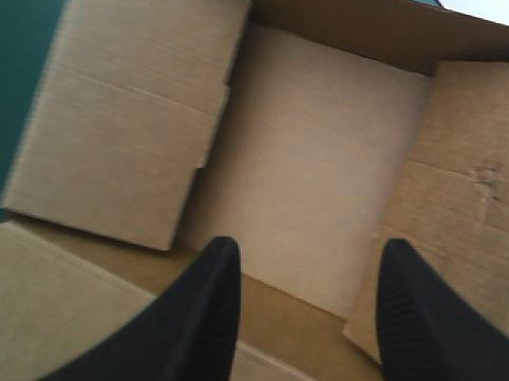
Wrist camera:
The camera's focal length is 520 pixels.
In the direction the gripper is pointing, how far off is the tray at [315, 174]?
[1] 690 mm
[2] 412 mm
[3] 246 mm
[3] 246 mm
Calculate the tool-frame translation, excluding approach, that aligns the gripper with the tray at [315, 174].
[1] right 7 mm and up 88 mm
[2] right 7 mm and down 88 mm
[2] right 7 mm and down 88 mm
